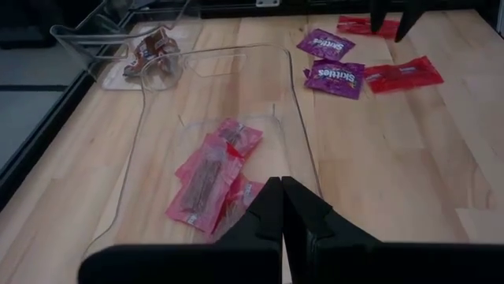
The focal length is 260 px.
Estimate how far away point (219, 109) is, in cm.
38.7
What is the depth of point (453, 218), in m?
0.262
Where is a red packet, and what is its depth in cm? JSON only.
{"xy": [194, 207], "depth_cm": 29.1}
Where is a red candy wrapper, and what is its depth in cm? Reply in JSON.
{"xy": [415, 74], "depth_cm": 40.0}
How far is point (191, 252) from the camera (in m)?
0.035
